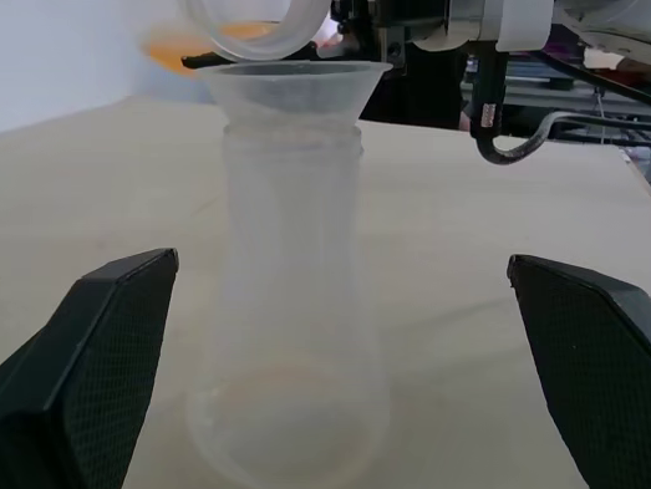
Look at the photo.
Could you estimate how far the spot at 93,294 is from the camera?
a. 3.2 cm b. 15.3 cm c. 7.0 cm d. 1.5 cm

c

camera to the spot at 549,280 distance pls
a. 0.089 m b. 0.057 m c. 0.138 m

a

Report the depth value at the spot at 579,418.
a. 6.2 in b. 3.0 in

b

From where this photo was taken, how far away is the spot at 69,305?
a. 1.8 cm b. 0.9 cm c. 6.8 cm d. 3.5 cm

c

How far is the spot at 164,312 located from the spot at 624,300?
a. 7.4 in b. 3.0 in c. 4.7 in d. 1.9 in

b

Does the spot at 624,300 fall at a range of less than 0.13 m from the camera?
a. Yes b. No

a

